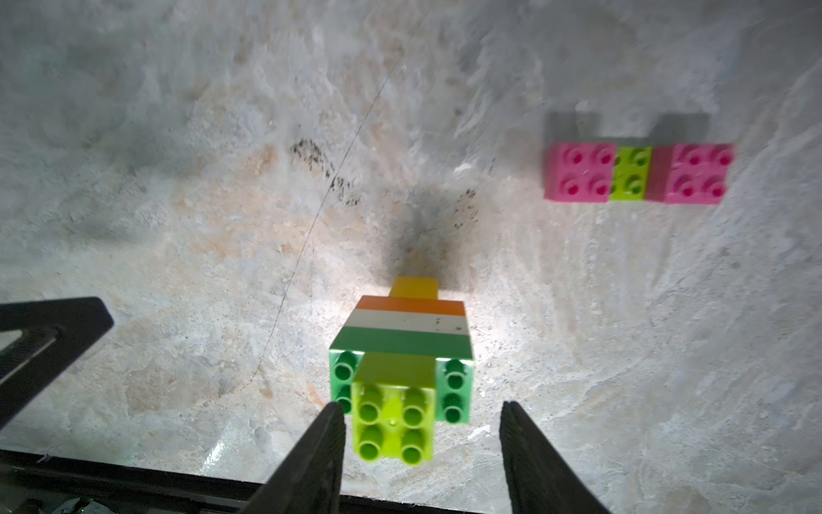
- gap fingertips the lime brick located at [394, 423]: 0.021 meters
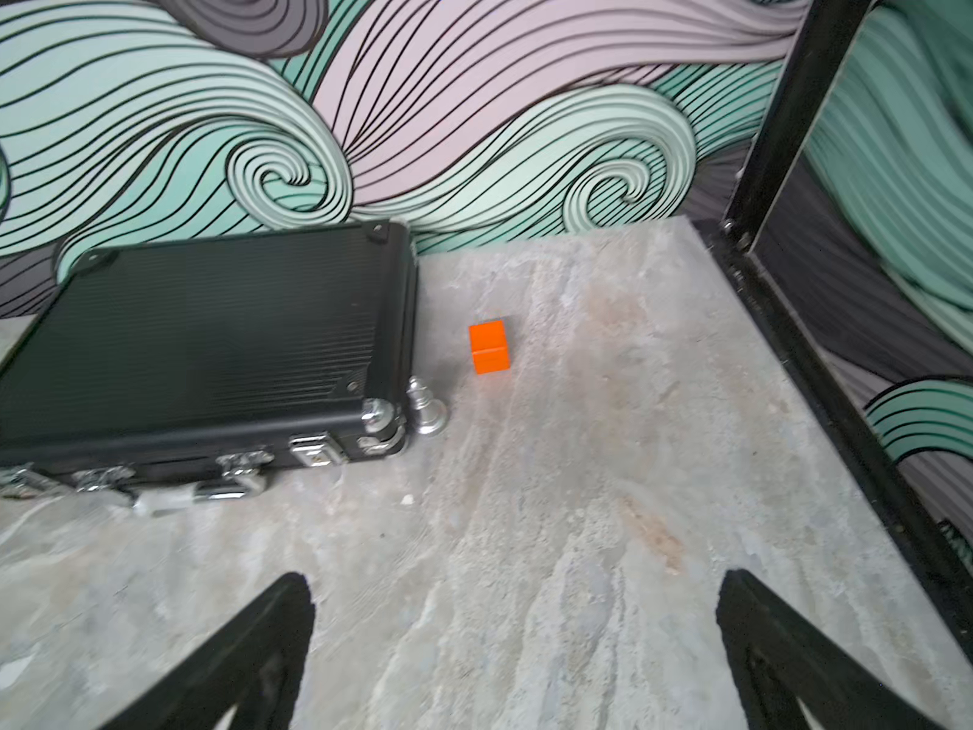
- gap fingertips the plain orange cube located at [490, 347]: 0.252 meters
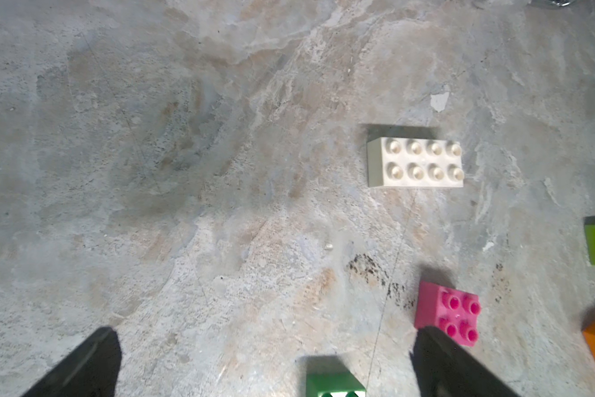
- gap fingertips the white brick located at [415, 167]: 0.158 meters
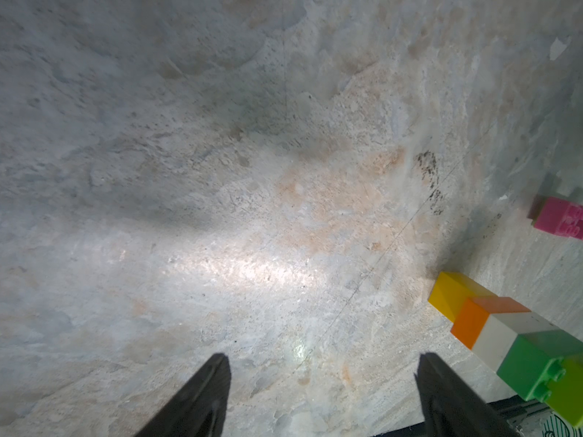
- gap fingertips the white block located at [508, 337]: 0.143 meters
